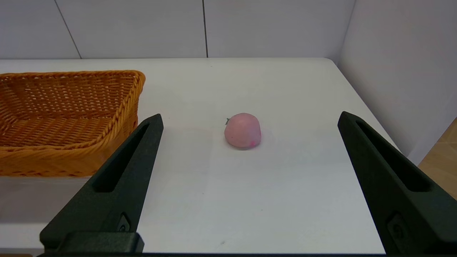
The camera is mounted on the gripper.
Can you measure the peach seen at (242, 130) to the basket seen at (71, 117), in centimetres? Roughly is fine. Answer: 36 cm.
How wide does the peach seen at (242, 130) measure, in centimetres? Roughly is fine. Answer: 6 cm.
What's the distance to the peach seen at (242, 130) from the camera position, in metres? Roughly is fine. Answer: 0.38 m.
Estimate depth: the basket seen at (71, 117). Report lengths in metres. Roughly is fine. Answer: 0.47 m.
